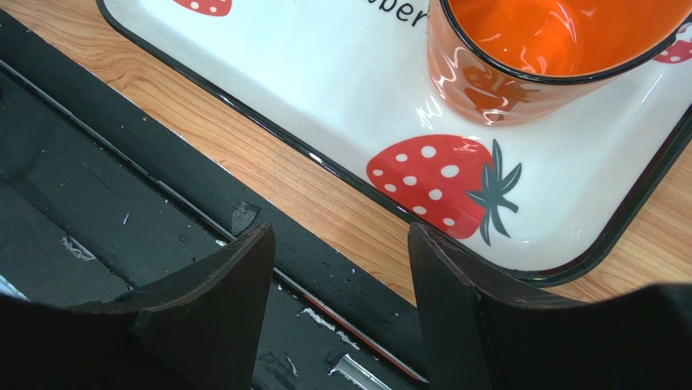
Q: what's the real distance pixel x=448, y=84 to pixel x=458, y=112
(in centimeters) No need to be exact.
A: Around 3 cm.
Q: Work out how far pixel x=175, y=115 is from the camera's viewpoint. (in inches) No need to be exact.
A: Pixel x=175, y=115 sits about 9 in away.
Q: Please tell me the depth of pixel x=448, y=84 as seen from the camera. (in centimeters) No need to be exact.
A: 17 cm from the camera.
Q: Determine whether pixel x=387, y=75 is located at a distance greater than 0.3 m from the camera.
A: no
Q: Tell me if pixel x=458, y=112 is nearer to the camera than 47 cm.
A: yes
